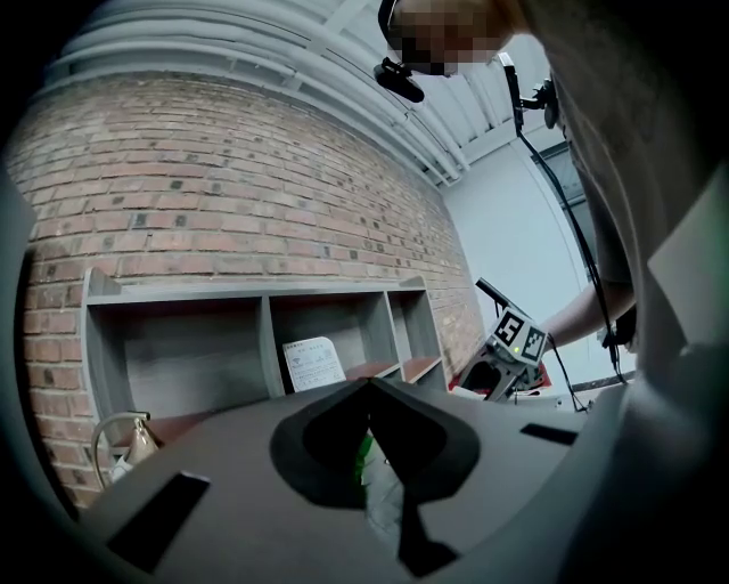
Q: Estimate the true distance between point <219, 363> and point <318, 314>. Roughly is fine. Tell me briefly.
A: 276 millimetres or so.
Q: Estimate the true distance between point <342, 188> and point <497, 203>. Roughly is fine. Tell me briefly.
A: 1959 millimetres or so.
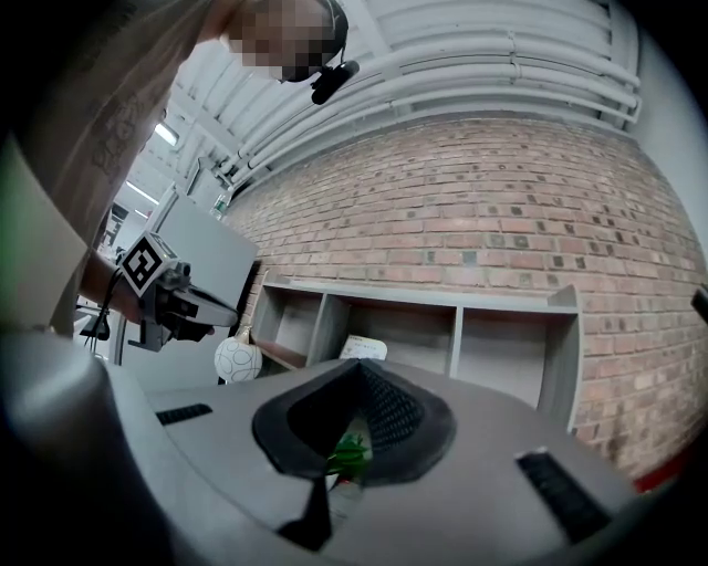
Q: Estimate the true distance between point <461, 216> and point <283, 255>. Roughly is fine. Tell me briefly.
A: 839 millimetres or so.
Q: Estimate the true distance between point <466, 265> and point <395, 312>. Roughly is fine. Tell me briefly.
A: 248 millimetres or so.
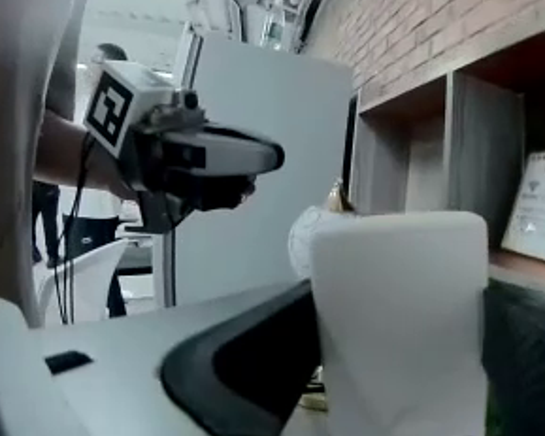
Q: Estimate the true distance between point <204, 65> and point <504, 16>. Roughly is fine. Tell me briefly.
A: 812 millimetres or so.
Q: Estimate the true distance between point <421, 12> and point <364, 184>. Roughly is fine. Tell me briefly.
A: 479 millimetres or so.
